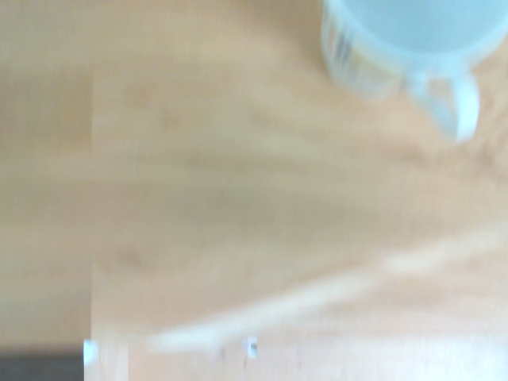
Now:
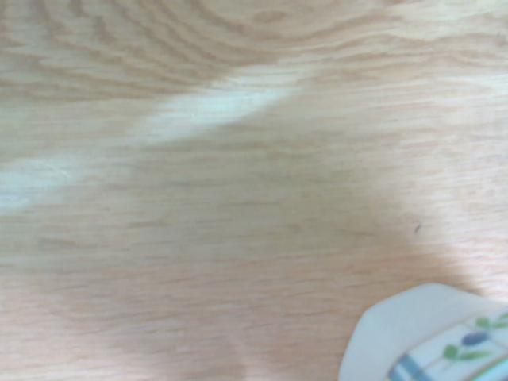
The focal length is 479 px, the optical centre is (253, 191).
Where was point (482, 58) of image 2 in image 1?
out of view
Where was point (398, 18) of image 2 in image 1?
out of view
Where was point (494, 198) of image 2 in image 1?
out of view
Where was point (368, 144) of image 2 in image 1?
out of view
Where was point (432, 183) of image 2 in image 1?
out of view
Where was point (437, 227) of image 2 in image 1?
out of view
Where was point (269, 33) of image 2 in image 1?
out of view
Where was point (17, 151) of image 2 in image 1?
out of view
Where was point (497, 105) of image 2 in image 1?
out of view
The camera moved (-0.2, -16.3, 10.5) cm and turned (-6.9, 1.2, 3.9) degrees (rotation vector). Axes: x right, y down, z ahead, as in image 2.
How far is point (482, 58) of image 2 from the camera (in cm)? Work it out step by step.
Same point in image 1: out of view, so can't triangulate
Depth ≈ 15.1 cm
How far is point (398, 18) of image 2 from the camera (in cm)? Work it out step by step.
Same point in image 1: out of view, so can't triangulate
Depth ≈ 14.9 cm
